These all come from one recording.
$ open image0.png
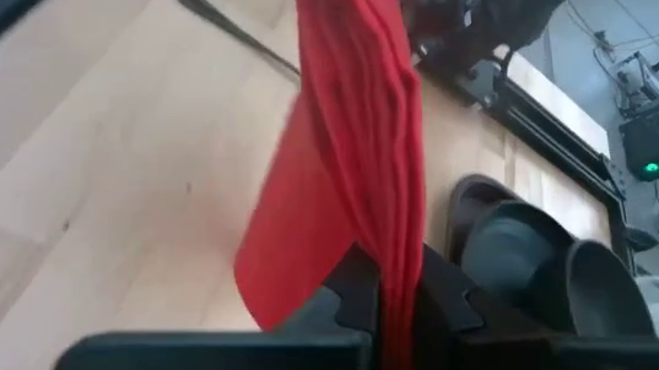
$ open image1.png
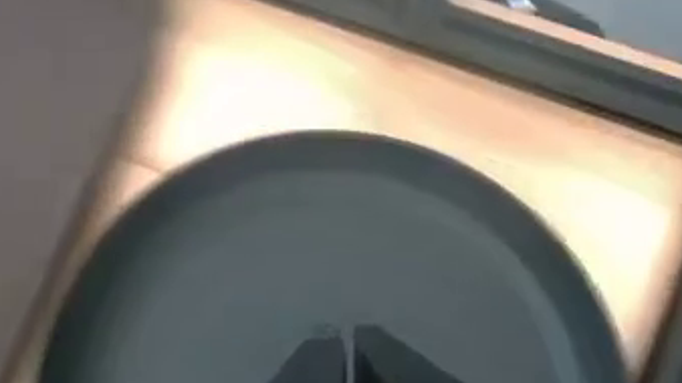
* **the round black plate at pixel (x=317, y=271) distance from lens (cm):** 30
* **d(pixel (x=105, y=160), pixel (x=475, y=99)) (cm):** 18
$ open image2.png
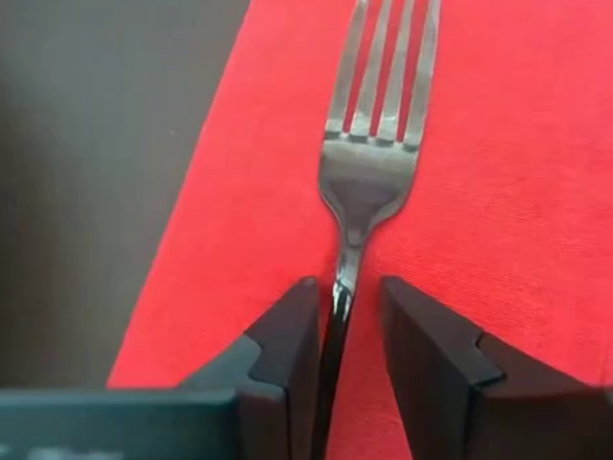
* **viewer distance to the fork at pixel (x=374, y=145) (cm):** 11
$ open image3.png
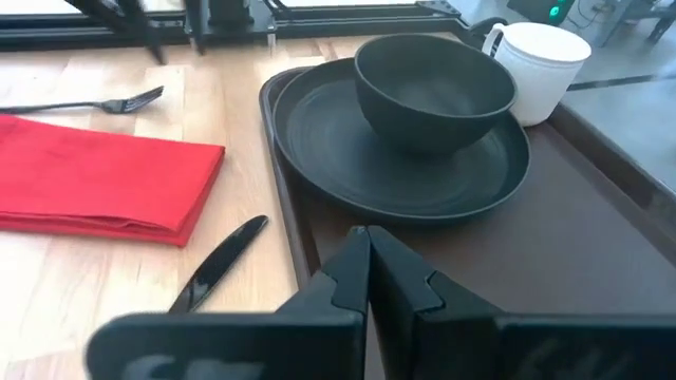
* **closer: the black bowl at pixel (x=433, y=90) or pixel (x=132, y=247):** pixel (x=132, y=247)
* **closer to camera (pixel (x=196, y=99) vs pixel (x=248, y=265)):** pixel (x=248, y=265)
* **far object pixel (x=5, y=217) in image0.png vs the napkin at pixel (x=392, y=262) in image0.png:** pixel (x=5, y=217) in image0.png
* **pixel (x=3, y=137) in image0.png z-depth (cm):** 24
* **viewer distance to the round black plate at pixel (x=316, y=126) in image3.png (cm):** 36
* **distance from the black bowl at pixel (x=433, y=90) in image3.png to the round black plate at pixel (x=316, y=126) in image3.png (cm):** 13
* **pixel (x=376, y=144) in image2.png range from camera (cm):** 11
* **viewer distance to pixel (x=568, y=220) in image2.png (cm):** 11
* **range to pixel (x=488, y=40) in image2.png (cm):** 12
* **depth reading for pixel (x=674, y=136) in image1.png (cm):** 31
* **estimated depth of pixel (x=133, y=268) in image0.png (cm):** 25
